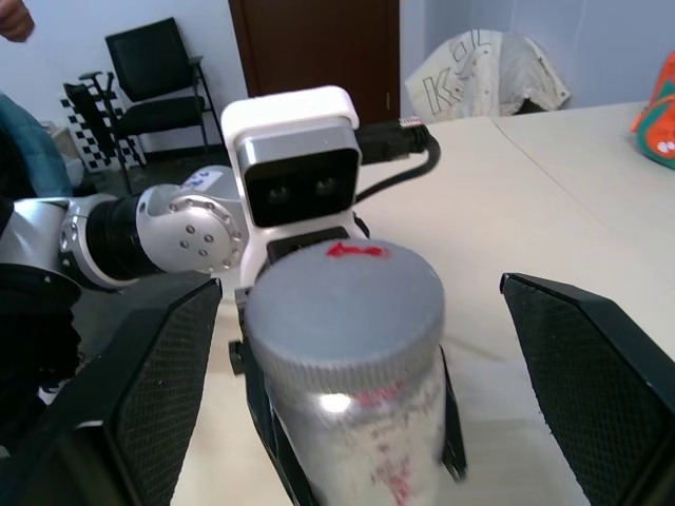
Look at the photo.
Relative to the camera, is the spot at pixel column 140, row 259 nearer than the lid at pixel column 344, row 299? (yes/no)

No.

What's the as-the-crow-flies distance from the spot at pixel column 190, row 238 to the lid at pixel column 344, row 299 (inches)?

7.2 in.

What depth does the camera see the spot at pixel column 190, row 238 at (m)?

0.260 m.

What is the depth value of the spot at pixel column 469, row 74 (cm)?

125.8 cm.

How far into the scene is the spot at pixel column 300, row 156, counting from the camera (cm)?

14.9 cm.

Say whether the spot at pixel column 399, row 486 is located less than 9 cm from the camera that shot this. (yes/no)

No.

